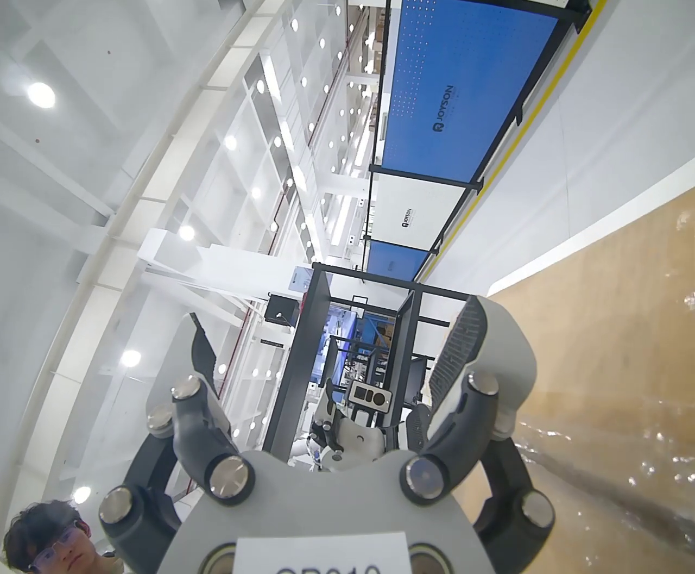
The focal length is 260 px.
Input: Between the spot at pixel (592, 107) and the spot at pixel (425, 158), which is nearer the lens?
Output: The spot at pixel (592, 107), by the look of it.
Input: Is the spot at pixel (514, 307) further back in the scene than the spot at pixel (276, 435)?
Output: no
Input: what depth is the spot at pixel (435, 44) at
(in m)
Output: The depth is 1.541 meters.
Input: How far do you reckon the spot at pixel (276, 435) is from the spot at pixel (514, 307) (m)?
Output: Around 0.722 meters, point to point.
